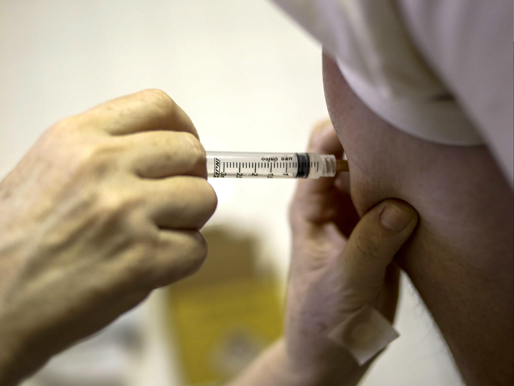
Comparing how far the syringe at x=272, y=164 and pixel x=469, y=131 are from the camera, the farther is the syringe at x=272, y=164.
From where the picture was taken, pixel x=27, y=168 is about 20 centimetres away.
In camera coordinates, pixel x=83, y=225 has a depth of 19 centimetres.
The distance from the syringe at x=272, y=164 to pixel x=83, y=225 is 9 centimetres.
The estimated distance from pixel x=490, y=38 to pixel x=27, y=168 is 16 centimetres.
